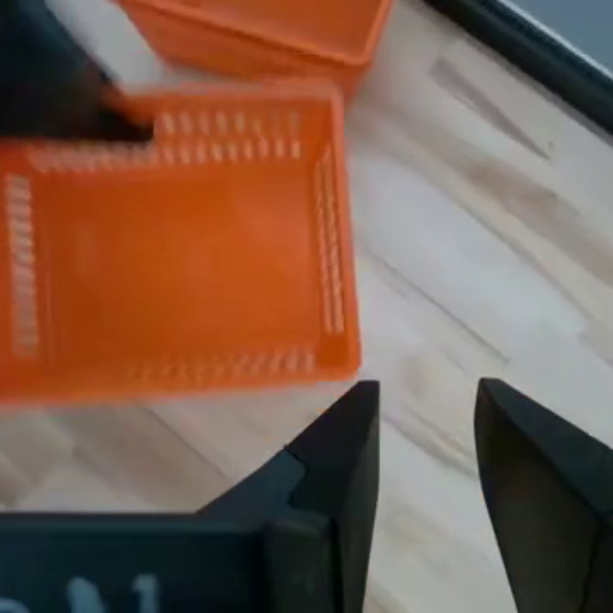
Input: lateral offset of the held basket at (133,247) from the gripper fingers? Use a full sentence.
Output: The lateral move that lines the hand up with the held basket at (133,247) is 15.0 centimetres to the left.
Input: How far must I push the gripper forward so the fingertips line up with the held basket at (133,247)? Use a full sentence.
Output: In the gripper's forward direction, the gap from the tips to the held basket at (133,247) measures 20.7 centimetres.
